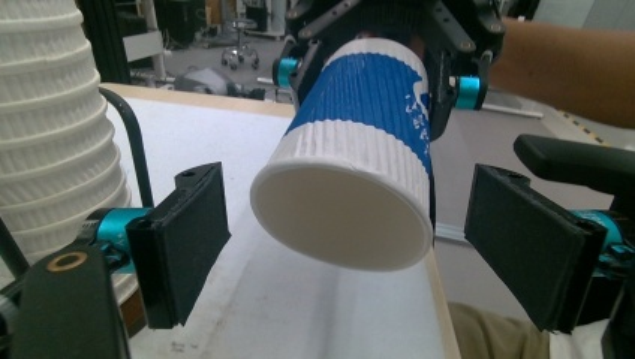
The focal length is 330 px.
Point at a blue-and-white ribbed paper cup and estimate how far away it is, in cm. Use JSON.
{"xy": [340, 186], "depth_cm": 10.1}
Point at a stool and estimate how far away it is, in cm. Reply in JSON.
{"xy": [234, 54], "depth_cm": 321.6}
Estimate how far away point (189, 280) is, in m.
0.079
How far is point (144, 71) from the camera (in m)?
2.571
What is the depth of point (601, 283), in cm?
6.8
